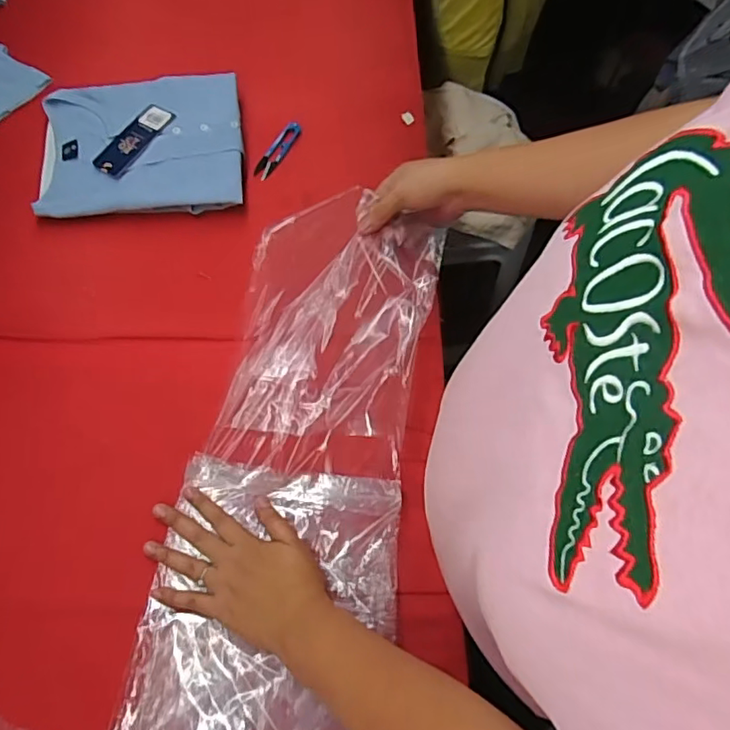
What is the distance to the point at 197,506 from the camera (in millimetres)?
539

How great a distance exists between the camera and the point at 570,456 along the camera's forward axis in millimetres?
236

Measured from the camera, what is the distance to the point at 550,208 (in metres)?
0.54

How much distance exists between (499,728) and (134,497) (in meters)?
0.41

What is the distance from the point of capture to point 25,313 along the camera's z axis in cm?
60.1

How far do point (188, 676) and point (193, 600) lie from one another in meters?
0.07

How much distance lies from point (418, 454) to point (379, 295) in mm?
186

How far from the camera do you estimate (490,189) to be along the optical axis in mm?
565

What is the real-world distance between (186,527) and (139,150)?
472 millimetres

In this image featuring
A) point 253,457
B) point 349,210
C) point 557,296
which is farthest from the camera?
point 349,210

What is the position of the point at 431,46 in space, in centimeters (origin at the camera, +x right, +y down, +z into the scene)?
(12.8, -64.7, 110.7)

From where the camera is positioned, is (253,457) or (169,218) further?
(169,218)

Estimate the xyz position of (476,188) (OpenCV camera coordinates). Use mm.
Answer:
(112, -183, 571)

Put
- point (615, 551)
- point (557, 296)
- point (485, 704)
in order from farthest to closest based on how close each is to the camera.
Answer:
point (485, 704) > point (557, 296) > point (615, 551)

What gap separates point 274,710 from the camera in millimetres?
475

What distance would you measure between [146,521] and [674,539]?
50.7 centimetres

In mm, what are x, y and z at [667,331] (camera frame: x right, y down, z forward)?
(119, -13, 226)

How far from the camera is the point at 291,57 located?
2.576 feet

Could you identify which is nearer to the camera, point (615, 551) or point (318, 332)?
point (615, 551)

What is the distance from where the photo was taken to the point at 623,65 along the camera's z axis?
159.8 cm

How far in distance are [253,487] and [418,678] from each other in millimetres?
256

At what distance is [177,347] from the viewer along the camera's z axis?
1.976ft

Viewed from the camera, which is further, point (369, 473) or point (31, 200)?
point (31, 200)
